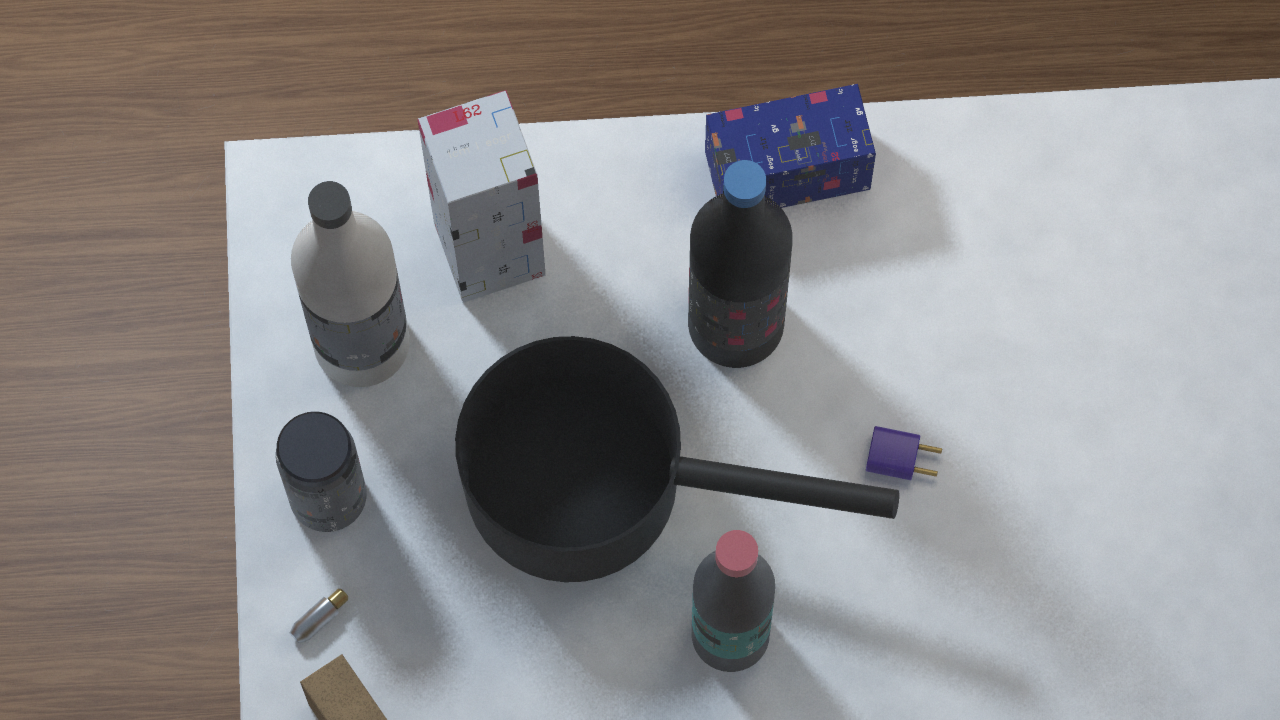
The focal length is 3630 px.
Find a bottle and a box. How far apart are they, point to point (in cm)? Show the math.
Bottle: at (732, 604), depth ≈ 261.4 cm
Box: at (483, 195), depth ≈ 267.0 cm
Offset across the image ≈ 34.9 cm
Depth offset = 267.0 - 261.4 = 5.6 cm
Straight-line distance = √(offset across the image² + depth offset²) = √(34.9² + 5.6²) = 35.3 cm
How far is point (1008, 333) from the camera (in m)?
2.854
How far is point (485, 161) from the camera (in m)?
2.671
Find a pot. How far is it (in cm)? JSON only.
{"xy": [597, 461], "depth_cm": 281.6}
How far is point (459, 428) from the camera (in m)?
2.730
